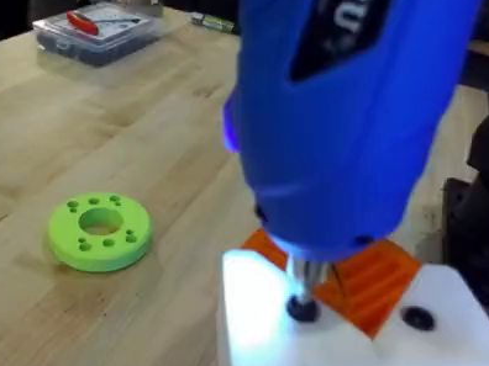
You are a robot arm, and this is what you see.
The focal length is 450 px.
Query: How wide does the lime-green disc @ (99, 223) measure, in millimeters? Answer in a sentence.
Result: In reality, the lime-green disc @ (99, 223) is 85 mm wide.
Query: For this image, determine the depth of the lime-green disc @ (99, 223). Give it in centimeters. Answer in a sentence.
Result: The camera is separated from the lime-green disc @ (99, 223) by 41.3 cm.
